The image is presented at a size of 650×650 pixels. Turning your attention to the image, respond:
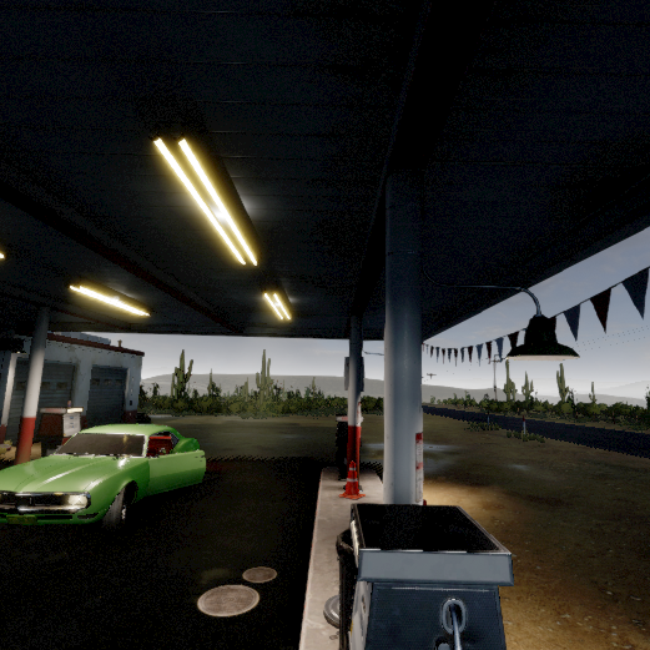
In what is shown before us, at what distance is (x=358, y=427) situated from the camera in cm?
898

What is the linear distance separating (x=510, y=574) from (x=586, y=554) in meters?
5.66

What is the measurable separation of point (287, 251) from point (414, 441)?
3638 mm

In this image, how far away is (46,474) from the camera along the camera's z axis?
623 cm

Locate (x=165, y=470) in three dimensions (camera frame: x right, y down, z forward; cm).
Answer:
(-308, 282, 778)

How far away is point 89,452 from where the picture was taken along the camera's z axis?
7.61 m

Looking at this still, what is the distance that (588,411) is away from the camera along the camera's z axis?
4486 cm

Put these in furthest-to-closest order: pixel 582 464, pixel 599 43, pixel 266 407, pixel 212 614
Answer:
pixel 266 407 > pixel 582 464 > pixel 212 614 > pixel 599 43

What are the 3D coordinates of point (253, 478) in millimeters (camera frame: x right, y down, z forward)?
(-1859, 4035, 10524)

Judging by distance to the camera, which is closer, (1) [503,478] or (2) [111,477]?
(2) [111,477]

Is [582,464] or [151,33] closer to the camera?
[151,33]

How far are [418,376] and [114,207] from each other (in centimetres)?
379

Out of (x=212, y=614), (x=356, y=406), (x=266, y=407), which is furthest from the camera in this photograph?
(x=266, y=407)

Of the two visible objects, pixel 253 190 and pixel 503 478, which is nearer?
pixel 253 190

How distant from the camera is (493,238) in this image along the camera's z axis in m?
4.96

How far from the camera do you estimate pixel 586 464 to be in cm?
1268

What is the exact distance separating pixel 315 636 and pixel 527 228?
4.74m

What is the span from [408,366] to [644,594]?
4626 millimetres

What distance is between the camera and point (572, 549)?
19.5ft

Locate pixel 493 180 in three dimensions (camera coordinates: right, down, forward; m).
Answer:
(1.53, -1.32, 3.60)

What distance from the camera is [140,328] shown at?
519 inches

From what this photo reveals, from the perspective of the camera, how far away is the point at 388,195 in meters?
3.17

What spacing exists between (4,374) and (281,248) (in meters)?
12.5
